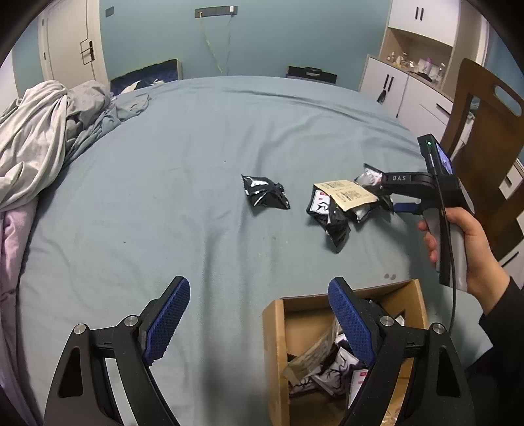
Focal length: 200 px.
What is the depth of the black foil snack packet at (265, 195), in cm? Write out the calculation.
True span ~ 4.4 cm
Endpoints: (264, 207), (267, 178)
Span in pixels = sqrt((267 - 264)**2 + (207 - 178)**2) = 29 px
Depth = focal length * true span / span in pixels = 200 * 4.4 / 29 = 30.3 cm
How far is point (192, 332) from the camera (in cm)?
19.4
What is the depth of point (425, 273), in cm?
25.4
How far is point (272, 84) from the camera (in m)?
0.669
